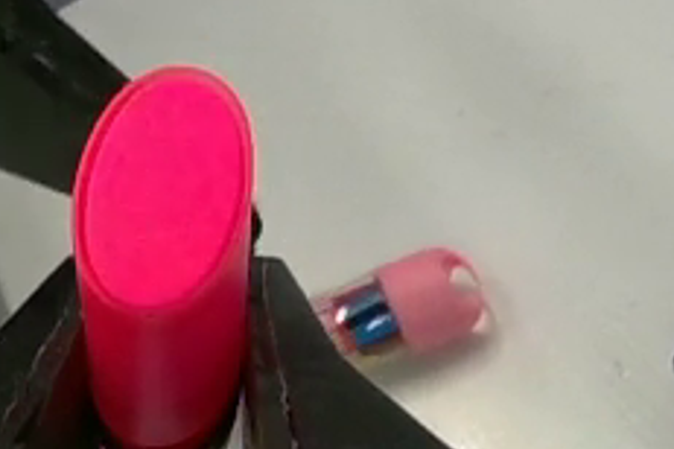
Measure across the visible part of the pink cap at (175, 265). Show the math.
Actual size ~ 1.5 cm
Opposite edges: (77, 265), (246, 265)
Size in the image = 246 - 77 = 169 px
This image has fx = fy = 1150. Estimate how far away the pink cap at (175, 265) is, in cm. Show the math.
Depth = focal length * actual size / size in the image = 1150 * 1.5 / 169 = 10.2 cm
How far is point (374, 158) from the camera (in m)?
0.607
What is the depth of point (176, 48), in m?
0.719
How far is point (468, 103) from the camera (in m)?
0.608
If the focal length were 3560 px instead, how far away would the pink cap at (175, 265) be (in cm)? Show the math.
Depth = focal length * actual size / size in the image = 3560 * 1.5 / 169 = 31.6 cm
